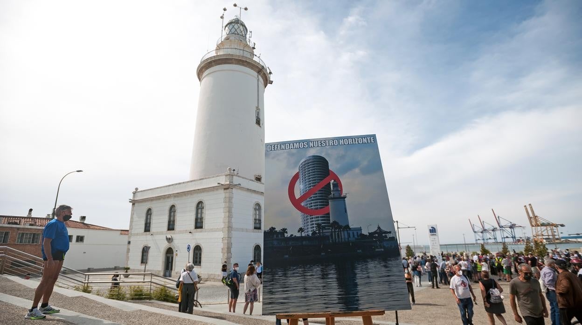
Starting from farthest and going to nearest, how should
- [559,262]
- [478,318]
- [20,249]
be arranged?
1. [20,249]
2. [478,318]
3. [559,262]

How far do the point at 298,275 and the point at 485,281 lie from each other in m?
4.53

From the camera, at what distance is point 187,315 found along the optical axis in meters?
6.20

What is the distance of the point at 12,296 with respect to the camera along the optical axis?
5.97 meters

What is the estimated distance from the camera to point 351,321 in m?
7.32

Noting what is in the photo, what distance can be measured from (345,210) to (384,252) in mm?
913

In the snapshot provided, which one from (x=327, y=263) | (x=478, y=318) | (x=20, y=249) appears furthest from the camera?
(x=20, y=249)

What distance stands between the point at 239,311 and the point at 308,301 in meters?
6.59

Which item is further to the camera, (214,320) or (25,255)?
(25,255)

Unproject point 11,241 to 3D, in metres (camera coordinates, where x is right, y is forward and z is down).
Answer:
(-24.02, 24.27, 6.84)

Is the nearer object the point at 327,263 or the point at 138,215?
the point at 327,263

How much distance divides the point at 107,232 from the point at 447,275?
34.3 meters

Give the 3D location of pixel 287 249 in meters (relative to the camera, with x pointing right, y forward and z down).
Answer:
(-0.06, 4.73, 1.46)

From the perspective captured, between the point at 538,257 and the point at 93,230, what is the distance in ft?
144

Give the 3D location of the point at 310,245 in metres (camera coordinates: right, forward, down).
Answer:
(0.32, 4.73, 1.39)

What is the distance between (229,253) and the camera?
18.2 meters

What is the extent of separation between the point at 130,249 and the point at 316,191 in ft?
80.0

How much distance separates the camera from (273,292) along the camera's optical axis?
4.42m

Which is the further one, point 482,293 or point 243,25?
point 243,25

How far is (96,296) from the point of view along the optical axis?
24.9ft

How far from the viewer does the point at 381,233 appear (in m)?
4.68

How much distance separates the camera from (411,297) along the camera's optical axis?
11.5 metres

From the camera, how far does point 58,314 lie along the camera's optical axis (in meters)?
5.08
